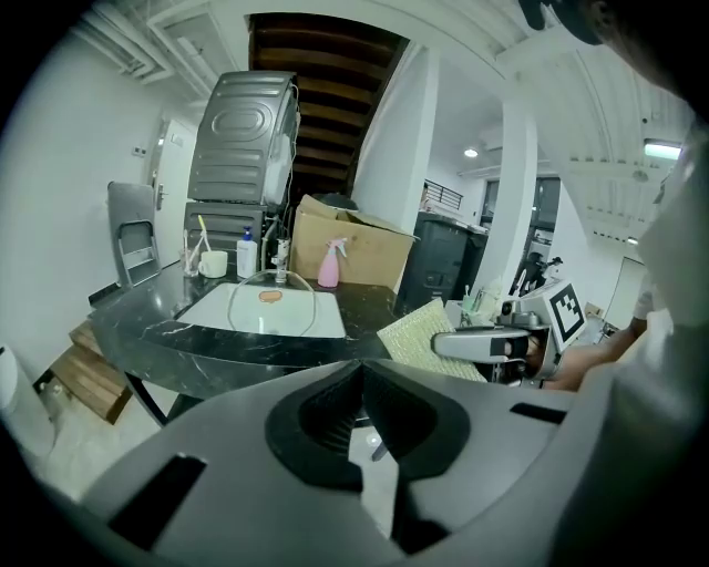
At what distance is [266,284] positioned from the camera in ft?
2.025

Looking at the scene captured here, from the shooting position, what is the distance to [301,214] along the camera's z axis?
2.065ft

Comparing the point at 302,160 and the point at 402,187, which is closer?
the point at 402,187

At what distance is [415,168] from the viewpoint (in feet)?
2.873

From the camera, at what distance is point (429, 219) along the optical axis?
44.55 inches

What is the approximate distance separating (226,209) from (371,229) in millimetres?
809

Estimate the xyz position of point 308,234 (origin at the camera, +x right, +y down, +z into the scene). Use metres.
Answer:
(-0.196, -0.191, 0.664)

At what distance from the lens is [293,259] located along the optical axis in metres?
0.715

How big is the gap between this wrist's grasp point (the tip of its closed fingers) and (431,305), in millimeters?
117

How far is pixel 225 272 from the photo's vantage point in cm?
58.0

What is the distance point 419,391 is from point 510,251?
149.6cm

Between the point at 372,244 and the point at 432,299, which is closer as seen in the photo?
the point at 372,244

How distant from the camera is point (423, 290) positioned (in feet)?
4.211

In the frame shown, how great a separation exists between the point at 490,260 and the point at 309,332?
4.829 ft

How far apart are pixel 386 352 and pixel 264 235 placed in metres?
0.910

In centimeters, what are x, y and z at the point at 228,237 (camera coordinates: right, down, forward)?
(-72.6, -24.5, 80.7)

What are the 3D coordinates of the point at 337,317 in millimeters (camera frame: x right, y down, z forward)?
(-56, 111, 493)

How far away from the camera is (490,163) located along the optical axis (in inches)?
131.12

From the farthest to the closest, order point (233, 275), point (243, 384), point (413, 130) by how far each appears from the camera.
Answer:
1. point (413, 130)
2. point (233, 275)
3. point (243, 384)

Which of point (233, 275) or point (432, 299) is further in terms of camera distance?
point (432, 299)

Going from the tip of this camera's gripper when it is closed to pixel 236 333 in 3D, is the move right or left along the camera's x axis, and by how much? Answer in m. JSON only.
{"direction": "left", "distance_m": 0.272}

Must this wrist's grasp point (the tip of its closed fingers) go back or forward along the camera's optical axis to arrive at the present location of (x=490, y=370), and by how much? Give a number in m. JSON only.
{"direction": "forward", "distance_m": 0.043}

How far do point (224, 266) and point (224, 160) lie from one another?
63.9cm

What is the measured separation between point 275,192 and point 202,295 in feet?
2.275

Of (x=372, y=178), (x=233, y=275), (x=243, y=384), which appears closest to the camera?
(x=243, y=384)

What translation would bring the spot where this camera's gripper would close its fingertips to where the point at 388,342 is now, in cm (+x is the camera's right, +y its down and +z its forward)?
(3.3, 2.6, 9.3)

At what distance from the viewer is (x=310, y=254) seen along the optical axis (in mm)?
700
